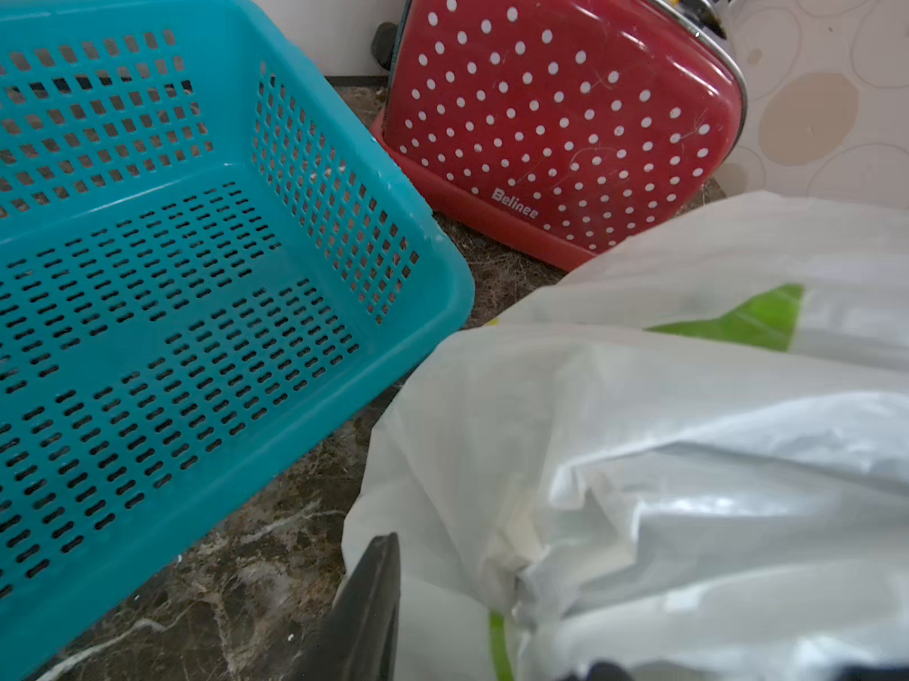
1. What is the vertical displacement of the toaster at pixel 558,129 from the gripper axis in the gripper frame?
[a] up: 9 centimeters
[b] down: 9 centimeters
[a]
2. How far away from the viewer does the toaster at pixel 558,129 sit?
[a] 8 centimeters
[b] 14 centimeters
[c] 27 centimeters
[c]
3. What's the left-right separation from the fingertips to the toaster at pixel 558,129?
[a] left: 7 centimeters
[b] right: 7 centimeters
[b]
